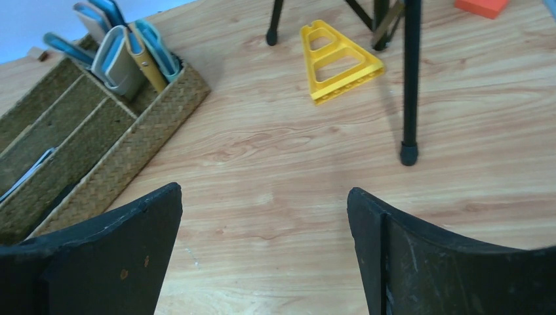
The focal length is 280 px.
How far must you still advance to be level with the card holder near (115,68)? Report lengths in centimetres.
I'd say 25.0 cm.
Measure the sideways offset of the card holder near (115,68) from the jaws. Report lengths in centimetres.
It's 21.2 cm left.
